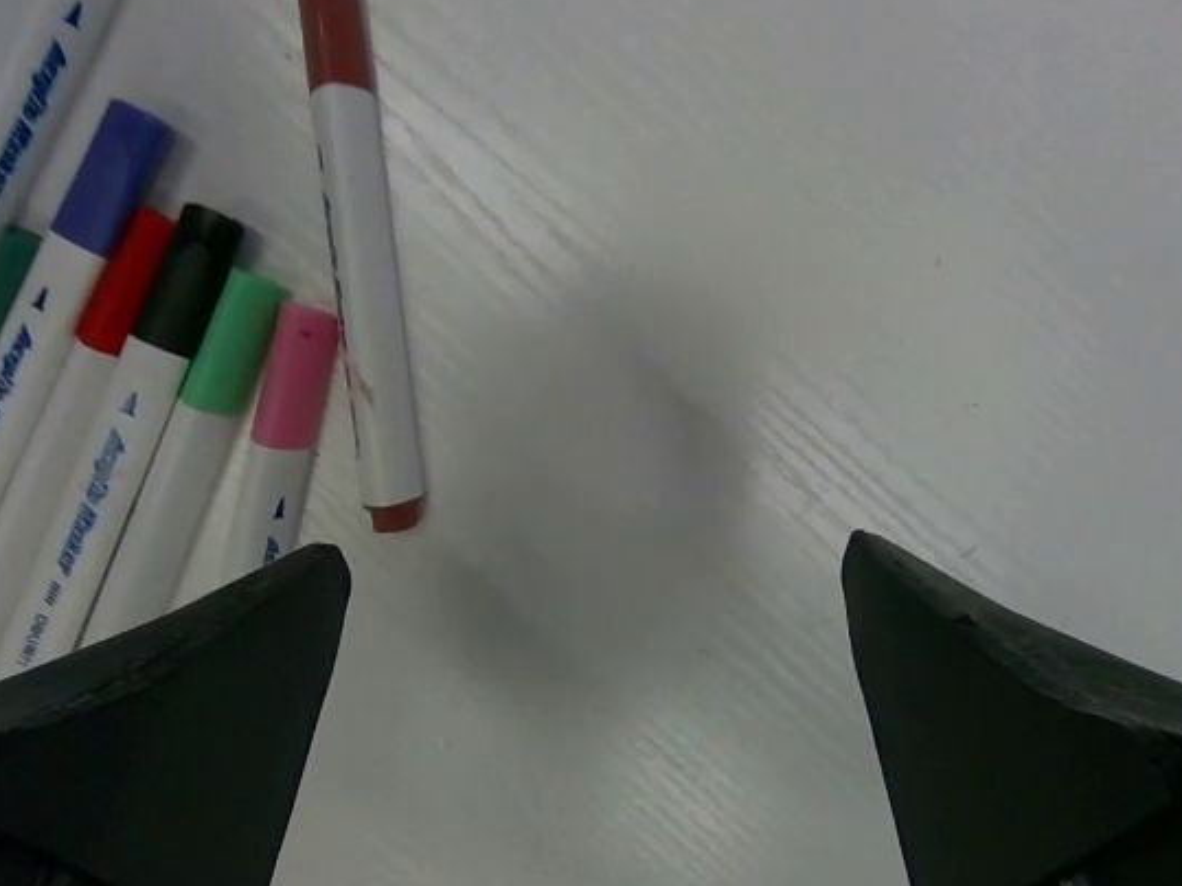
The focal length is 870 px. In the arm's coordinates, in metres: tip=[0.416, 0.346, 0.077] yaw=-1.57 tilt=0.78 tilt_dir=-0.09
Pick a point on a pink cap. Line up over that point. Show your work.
Pink cap: at (290, 417)
Spot straight below the gripper: (582, 510)
Offset right in the picture ≈ -0.061 m
Offset up in the picture ≈ 0.022 m
Picture right, in the arm's axes = (cos(yaw), sin(yaw)) = (cos(-1.57), sin(-1.57)) = (0.001, -1.000)
Picture up, in the arm's axes = (-sin(yaw), cos(yaw)) = (1.000, 0.001)
Move = offset right × picture right + offset up × picture up = -0.061 × (0.001, -1.000) + 0.022 × (1.000, 0.001) = (0.022, 0.061) m
Target = tip + move = (0.416, 0.346) + (0.022, 0.061) = (0.438, 0.407) m
Length of the move = √(0.022² + 0.061²) = 0.065 m
Lined up before moving (within 0.02 m)? 0.065 ≥ 0.02, so no
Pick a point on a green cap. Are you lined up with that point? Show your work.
Green cap: at (220, 382)
Spot straight below the gripper: (582, 510)
Offset right in the picture ≈ -0.075 m
Offset up in the picture ≈ 0.030 m
Picture right, in the arm's axes = (cos(yaw), sin(yaw)) = (cos(-1.57), sin(-1.57)) = (0.001, -1.000)
Picture up, in the arm's axes = (-sin(yaw), cos(yaw)) = (1.000, 0.001)
Move = offset right × picture right + offset up × picture up = -0.075 × (0.001, -1.000) + 0.030 × (1.000, 0.001) = (0.030, 0.075) m
Target = tip + move = (0.416, 0.346) + (0.030, 0.075) = (0.446, 0.421) m
Length of the move = √(0.030² + 0.075²) = 0.081 m
Lined up (within 0.02 m)? 0.081 ≥ 0.02, so no
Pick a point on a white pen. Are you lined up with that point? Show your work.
White pen: at (88, 516)
Spot straight below the gripper: (582, 510)
Offset right in the picture ≈ -0.104 m
Offset up in the picture ≈ 0.002 m
Picture right, in the arm's axes = (cos(yaw), sin(yaw)) = (cos(-1.57), sin(-1.57)) = (0.001, -1.000)
Picture up, in the arm's axes = (-sin(yaw), cos(yaw)) = (1.000, 0.001)
Move = offset right × picture right + offset up × picture up = -0.104 × (0.001, -1.000) + 0.002 × (1.000, 0.001) = (0.002, 0.104) m
Target = tip + move = (0.416, 0.346) + (0.002, 0.104) = (0.418, 0.450) m
Length of the move = √(0.002² + 0.104²) = 0.104 m
Lined up (within 0.02 m)? 0.104 ≥ 0.02, so no
